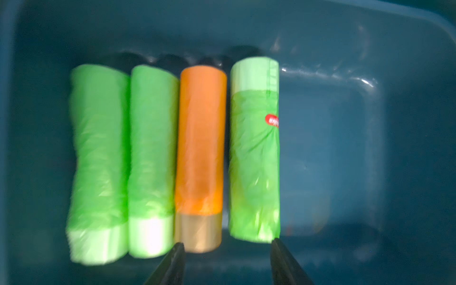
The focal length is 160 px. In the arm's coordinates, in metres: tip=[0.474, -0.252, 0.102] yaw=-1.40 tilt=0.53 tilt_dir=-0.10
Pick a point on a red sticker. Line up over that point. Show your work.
Red sticker: at (272, 120)
Going straight down, the gripper lands at: (217, 217)
Offset right in the image ≈ 0.046 m
Offset up in the image ≈ 0.078 m
Image right, in the arm's axes = (cos(yaw), sin(yaw)) = (cos(-1.40), sin(-1.40)) = (0.170, -0.985)
Image up, in the arm's axes = (-sin(yaw), cos(yaw)) = (0.985, 0.170)
Move = offset right × image right + offset up × image up = 0.046 × (0.170, -0.985) + 0.078 × (0.985, 0.170) = (0.085, -0.032) m
New position = tip + move = (0.474, -0.252) + (0.085, -0.032) = (0.559, -0.284) m
Length of the move = √(0.085² + (-0.032)²) = 0.091 m
Already lined up (within 0.02 m)? 0.091 ≥ 0.02, so no
